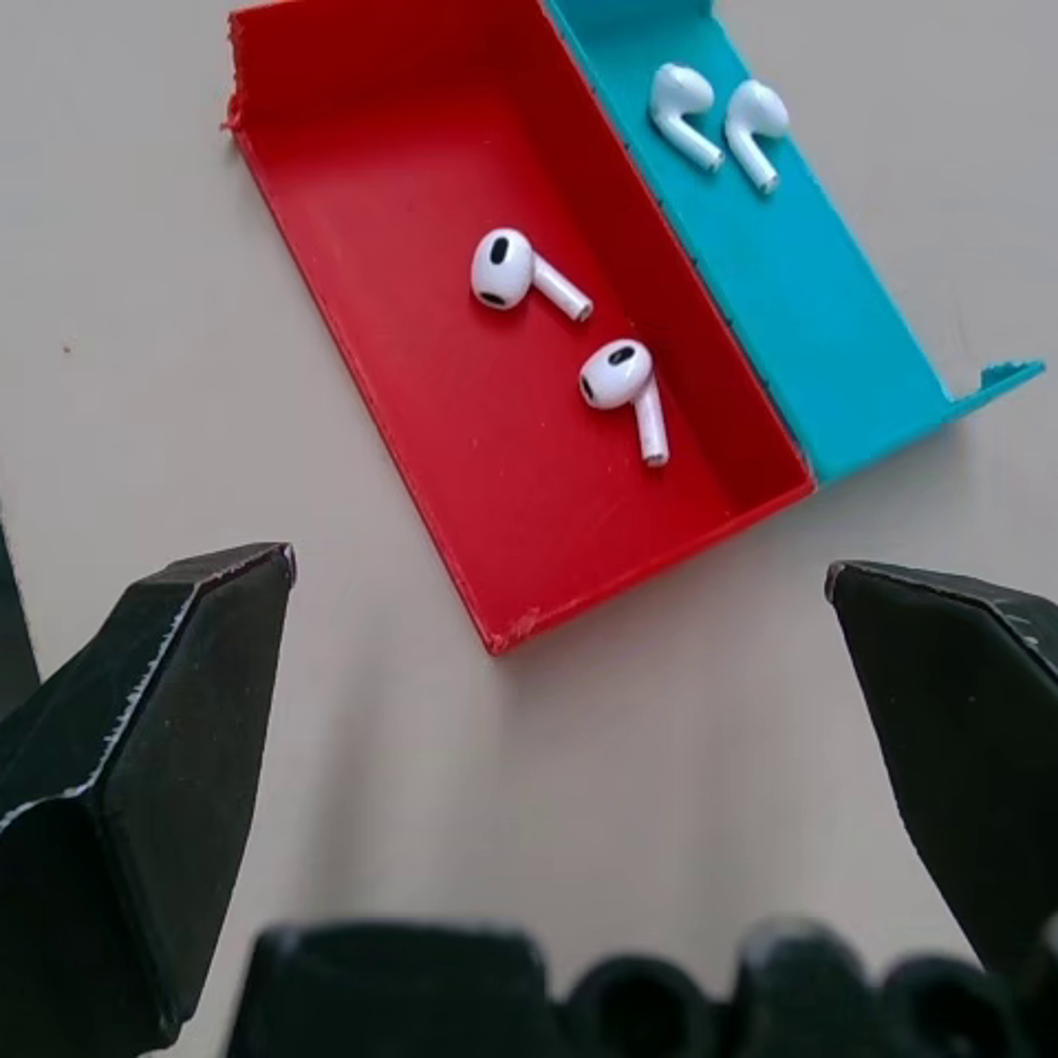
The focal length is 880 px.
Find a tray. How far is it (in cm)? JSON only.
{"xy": [402, 131], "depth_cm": 22.0}
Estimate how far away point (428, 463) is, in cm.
19.6
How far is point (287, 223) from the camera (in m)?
0.209
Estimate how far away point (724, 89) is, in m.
0.246
